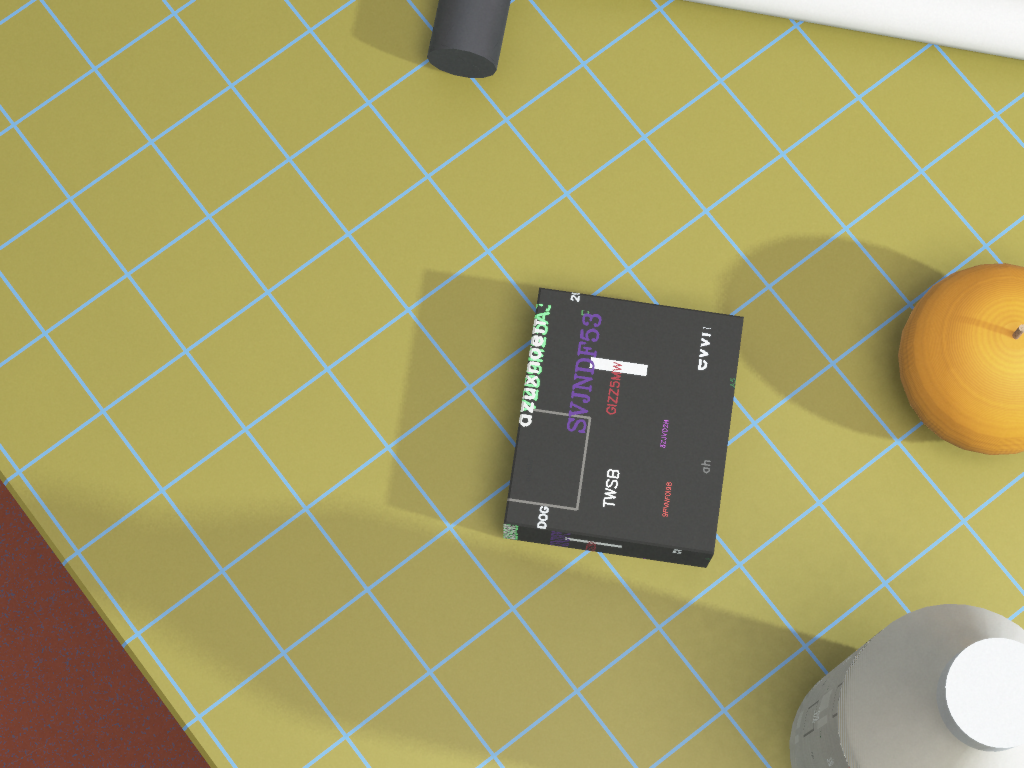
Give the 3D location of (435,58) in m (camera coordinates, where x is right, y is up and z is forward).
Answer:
(-0.029, 0.124, 0.842)

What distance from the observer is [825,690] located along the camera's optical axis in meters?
0.726

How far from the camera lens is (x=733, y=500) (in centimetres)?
81.5

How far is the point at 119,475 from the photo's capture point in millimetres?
816

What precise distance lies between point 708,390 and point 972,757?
204 mm

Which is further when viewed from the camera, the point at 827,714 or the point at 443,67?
the point at 443,67

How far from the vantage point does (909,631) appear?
2.162 ft

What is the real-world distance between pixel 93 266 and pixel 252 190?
6.6 centimetres

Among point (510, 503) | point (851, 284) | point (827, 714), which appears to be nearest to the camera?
point (827, 714)

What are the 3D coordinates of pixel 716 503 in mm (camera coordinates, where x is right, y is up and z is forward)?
(72, -42, 783)

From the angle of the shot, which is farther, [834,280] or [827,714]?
[834,280]

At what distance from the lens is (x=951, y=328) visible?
2.531 ft

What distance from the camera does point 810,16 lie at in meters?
0.845

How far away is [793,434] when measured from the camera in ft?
2.694

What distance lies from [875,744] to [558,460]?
0.593ft

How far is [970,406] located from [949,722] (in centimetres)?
18.4

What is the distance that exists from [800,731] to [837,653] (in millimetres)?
46

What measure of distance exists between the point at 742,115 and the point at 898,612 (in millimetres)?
199

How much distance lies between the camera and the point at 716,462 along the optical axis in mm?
787

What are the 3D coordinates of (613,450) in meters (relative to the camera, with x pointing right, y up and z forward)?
(0.036, -0.024, 0.788)

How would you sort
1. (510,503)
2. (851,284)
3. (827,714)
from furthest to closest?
(851,284) > (510,503) > (827,714)

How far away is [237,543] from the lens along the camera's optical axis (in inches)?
31.88
